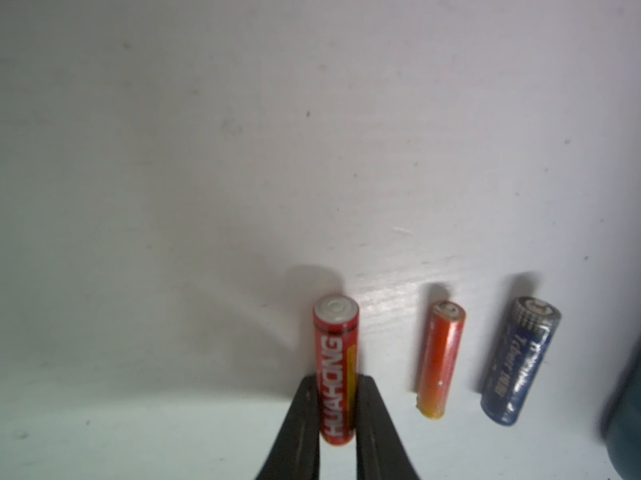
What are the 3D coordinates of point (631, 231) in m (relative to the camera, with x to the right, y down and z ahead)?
(0.110, -0.003, 0.086)

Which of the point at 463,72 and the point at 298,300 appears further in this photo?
the point at 298,300

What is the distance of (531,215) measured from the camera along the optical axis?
0.079 meters

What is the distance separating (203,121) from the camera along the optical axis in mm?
62

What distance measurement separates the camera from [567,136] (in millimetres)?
70

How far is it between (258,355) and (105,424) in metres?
0.052

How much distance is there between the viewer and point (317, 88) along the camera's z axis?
2.42 inches

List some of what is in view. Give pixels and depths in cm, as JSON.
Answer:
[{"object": "red battery", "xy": [335, 361], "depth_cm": 7.7}, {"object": "orange battery", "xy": [439, 357], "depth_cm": 8.8}]

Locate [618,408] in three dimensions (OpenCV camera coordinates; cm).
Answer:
(14.7, 7.8, 12.1)

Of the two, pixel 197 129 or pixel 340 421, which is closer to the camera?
pixel 197 129

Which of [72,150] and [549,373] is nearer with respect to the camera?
[72,150]

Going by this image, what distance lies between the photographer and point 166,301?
3.07 inches

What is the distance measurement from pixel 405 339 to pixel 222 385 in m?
0.063

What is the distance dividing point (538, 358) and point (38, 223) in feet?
0.484

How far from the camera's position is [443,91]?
0.209 feet

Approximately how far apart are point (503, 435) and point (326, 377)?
10.7 centimetres

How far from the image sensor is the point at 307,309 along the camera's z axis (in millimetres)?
84

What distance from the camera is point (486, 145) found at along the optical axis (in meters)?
0.069
